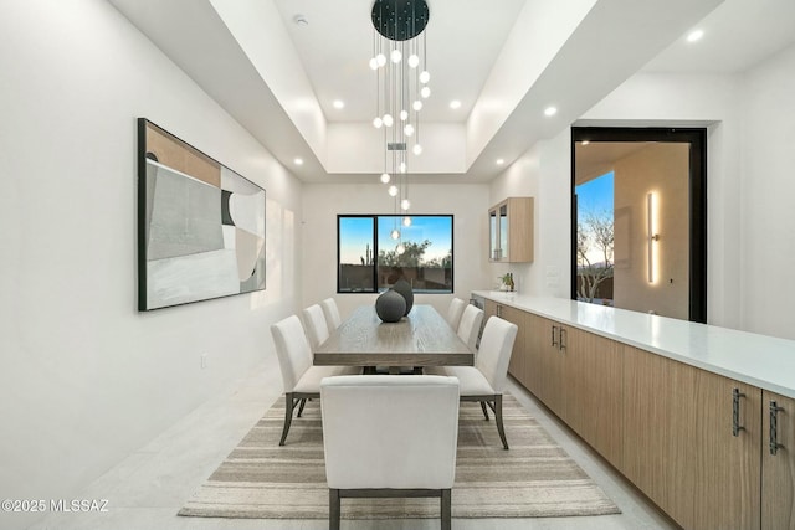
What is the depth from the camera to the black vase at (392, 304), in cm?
293.4
